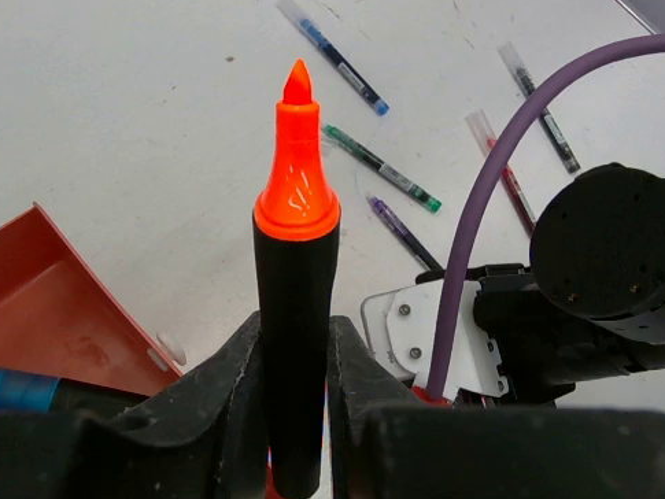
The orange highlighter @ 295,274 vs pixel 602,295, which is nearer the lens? The orange highlighter @ 295,274.
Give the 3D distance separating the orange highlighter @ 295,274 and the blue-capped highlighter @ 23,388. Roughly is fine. 23 centimetres.
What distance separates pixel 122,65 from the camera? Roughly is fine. 44 centimetres.
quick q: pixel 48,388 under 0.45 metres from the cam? Yep.
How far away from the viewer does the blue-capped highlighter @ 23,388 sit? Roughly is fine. 26 centimetres.
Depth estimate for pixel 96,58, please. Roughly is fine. 43 centimetres.
